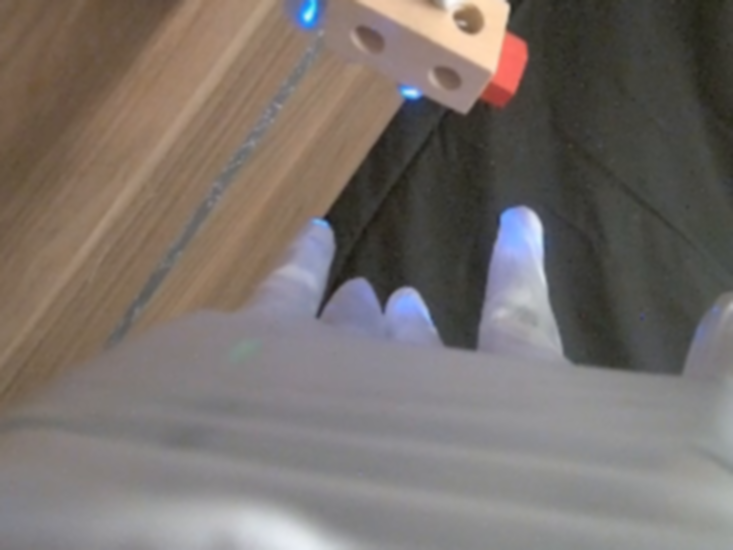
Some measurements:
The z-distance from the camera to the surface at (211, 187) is 16 in.
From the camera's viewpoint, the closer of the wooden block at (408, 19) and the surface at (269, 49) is the wooden block at (408, 19).
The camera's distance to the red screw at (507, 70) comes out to 7 in.
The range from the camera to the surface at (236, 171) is 17 in.
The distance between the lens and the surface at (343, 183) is 26 in.
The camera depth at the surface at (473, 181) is 26 in.
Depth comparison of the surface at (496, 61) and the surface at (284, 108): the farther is the surface at (284, 108).
